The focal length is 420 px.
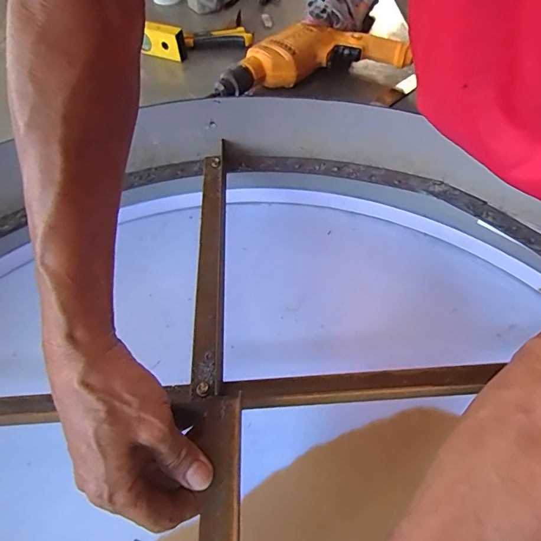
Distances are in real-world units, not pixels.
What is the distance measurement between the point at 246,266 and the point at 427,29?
11.65 inches

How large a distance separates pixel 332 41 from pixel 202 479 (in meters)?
0.662

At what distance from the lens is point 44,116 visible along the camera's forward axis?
0.233 metres

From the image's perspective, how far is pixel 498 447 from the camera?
0.807 feet

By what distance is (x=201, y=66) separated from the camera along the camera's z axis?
0.744m

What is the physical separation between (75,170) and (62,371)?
115mm

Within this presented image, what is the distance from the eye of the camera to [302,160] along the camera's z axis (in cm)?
48.2

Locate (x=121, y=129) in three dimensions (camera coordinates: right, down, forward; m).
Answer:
(-0.098, -0.093, 0.278)

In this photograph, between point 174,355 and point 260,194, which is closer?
point 174,355

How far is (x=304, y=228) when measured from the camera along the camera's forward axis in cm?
52.6

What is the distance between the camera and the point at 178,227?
0.540 m

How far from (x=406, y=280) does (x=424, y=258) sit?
3.7 cm

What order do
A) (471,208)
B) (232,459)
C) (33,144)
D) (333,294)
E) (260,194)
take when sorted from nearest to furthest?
(33,144) < (232,459) < (471,208) < (333,294) < (260,194)

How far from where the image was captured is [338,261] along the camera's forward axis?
0.502m

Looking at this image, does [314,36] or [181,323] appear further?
[314,36]

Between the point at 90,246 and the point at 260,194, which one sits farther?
the point at 260,194

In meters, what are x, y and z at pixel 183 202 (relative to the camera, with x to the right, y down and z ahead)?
(-0.112, -0.088, 0.545)

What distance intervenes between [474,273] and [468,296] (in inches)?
1.25

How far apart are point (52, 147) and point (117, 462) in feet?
0.594

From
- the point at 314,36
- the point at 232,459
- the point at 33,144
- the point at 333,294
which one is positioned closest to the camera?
the point at 33,144

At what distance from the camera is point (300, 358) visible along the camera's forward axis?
434 mm

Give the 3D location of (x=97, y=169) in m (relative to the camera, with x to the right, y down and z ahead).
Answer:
(-0.105, -0.062, 0.256)

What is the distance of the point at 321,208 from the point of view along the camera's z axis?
53.9cm
